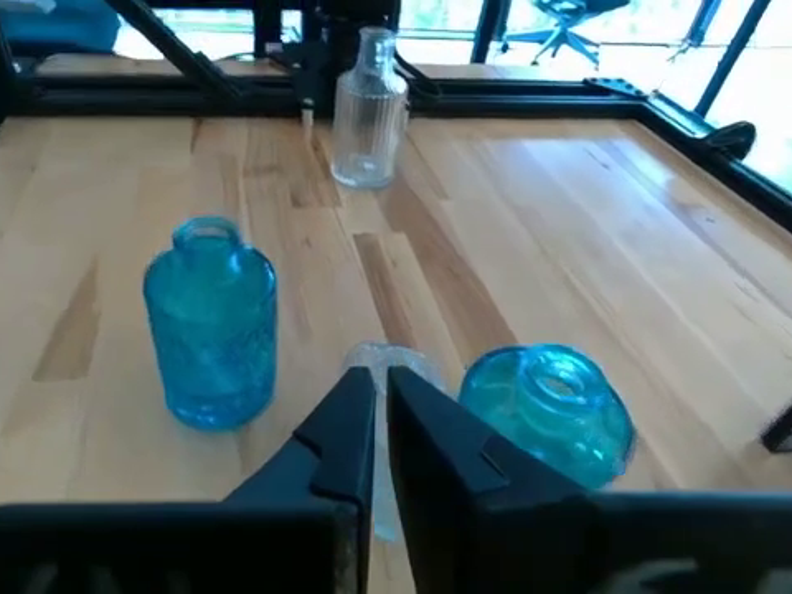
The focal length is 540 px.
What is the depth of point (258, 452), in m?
0.281
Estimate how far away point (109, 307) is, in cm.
35.2
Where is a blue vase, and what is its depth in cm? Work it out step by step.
Position in the image: (210, 286)
Edges: (150, 323), (274, 323)
Apparent span = 274 − 150 = 124 px
Actual span ≈ 5.8 cm
Distance = focal length × actual span ÷ apparent span = 540 × 5.8 ÷ 124 = 25.3 cm
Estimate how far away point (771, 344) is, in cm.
37.5
